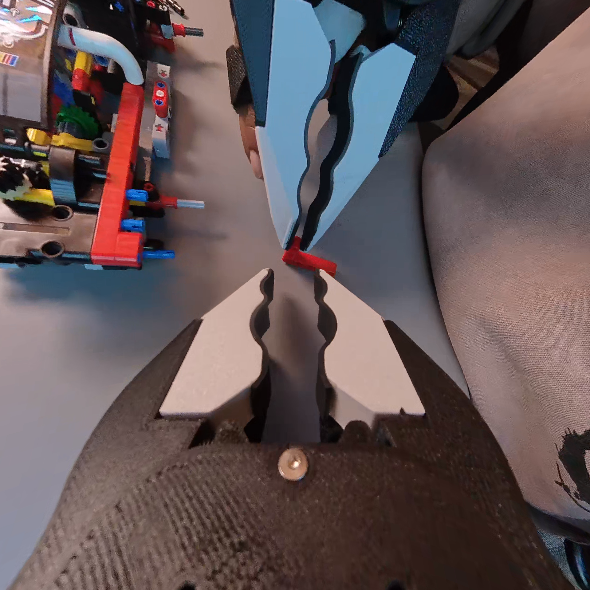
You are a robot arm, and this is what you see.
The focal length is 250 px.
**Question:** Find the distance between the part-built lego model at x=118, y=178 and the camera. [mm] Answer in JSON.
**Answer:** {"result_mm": 111}

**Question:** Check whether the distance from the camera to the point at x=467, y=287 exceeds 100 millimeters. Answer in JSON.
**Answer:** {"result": true}

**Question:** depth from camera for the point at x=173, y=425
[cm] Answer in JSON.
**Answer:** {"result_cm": 6.1}

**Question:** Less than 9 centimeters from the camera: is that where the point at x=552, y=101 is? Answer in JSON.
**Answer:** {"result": false}

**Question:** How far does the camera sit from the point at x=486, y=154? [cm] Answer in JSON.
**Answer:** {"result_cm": 18.2}

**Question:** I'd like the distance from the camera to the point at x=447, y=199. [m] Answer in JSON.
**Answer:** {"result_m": 0.203}

